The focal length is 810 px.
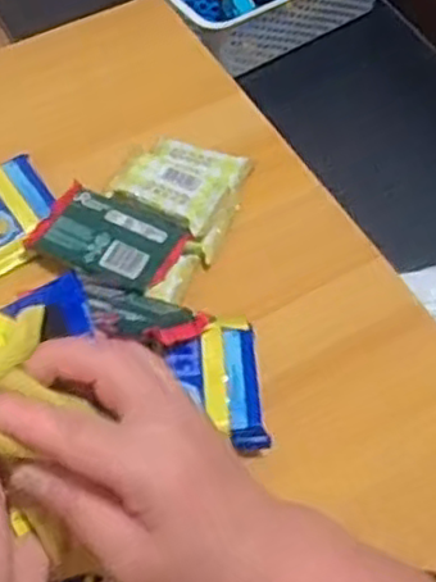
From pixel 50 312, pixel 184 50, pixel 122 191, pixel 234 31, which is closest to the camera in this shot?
pixel 50 312

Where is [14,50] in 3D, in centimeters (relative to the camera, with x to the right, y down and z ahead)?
(-19.7, -23.3, 76.5)

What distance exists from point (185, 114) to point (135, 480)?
49.5cm

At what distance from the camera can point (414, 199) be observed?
1.019 m

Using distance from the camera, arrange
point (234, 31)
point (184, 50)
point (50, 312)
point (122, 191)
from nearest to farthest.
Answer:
point (50, 312), point (122, 191), point (184, 50), point (234, 31)

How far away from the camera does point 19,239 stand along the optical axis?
632 millimetres

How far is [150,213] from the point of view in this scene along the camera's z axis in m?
0.634

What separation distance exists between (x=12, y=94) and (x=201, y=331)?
13.90 inches

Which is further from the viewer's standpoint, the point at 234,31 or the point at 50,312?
the point at 234,31

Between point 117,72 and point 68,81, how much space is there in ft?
0.160

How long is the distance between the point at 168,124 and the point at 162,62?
6.1cm

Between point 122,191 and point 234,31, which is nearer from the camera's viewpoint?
point 122,191

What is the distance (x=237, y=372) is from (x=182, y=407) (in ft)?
0.630

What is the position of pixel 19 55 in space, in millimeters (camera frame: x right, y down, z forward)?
(-192, -228, 766)

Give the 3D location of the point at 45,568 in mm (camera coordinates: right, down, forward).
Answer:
(-82, 131, 391)

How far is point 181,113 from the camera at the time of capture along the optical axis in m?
0.771

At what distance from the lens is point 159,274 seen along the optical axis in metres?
0.610

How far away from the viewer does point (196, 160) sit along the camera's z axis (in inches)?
26.54

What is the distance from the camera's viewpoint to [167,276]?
62.4 cm

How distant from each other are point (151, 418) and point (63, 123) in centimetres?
49.5

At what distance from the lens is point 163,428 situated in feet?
1.157

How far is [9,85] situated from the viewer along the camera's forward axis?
0.769m
